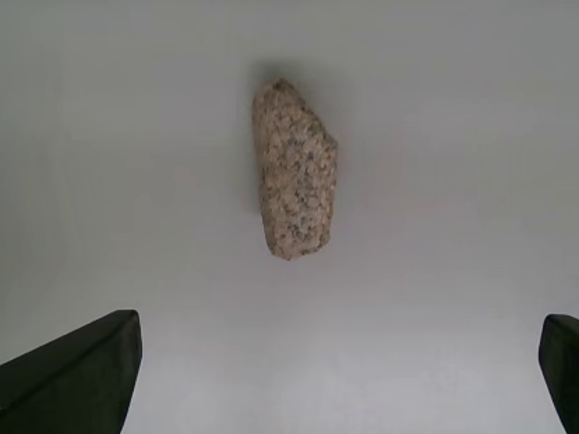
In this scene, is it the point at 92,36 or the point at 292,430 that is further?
the point at 292,430

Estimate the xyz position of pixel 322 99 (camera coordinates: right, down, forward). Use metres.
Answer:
(0.014, -0.049, 0.234)

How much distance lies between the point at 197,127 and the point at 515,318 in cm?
17.2

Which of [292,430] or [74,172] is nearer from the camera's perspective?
[74,172]

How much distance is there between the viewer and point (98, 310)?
0.25 m

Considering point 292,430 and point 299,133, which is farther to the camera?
point 292,430

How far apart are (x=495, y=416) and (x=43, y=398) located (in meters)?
0.25

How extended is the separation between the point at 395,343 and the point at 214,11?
16.8 cm

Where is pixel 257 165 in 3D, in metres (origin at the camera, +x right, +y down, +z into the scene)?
(-0.013, -0.021, 0.227)

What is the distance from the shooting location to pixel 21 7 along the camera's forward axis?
22.0 cm

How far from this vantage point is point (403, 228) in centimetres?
24.7

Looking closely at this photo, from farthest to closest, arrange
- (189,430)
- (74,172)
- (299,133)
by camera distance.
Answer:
(189,430) → (74,172) → (299,133)

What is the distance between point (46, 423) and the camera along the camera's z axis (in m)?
0.07

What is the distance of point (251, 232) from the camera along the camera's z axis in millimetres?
244

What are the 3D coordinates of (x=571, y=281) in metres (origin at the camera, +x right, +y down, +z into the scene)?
(0.134, 0.031, 0.256)

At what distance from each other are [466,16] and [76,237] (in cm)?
19.2

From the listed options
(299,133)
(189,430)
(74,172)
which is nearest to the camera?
(299,133)

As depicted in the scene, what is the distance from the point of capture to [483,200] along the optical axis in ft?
0.81

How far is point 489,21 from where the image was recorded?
0.23 m

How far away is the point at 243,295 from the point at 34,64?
13.0 centimetres

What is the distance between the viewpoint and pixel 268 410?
261mm

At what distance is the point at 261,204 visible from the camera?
22.6cm
